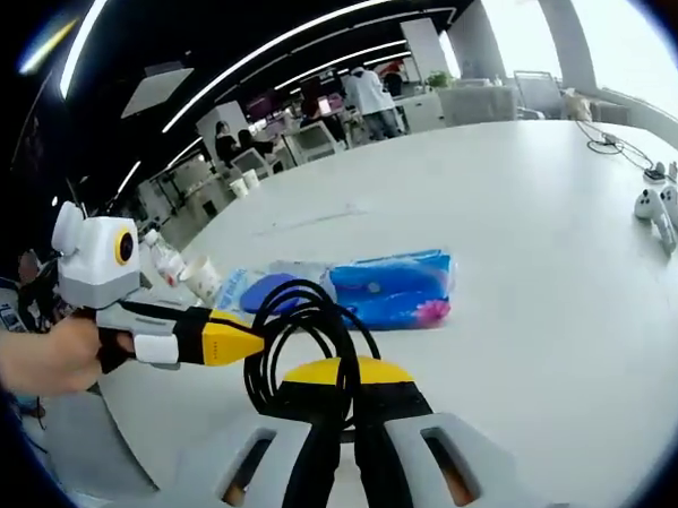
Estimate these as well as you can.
Which is at less depth: the point at (438, 393) or the point at (212, 213)? the point at (438, 393)
How far into the scene is the point at (507, 299), counting from the camera (inches)? 7.8 inches
What's farther from the viewpoint: the point at (434, 115) or the point at (546, 177)? the point at (434, 115)
Compared to the point at (473, 285), how much farther from the lens is the point at (161, 227) (inches)? 146.0 inches
how far is the point at (438, 393) from the point at (473, 285) in real life
(Unit: inches) 4.9 inches
